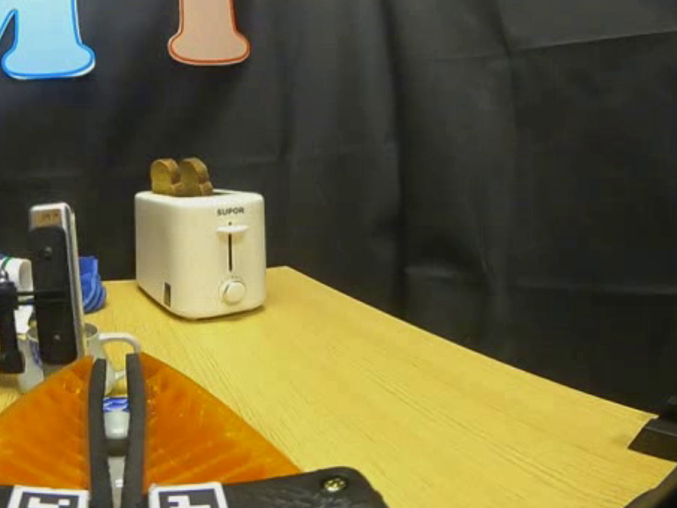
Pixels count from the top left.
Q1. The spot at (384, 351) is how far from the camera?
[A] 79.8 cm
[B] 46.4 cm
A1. B

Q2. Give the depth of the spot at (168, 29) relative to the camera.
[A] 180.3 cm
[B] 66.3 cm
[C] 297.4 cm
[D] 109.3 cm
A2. B

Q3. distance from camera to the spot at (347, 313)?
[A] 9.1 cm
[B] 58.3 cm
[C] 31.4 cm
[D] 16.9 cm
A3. B

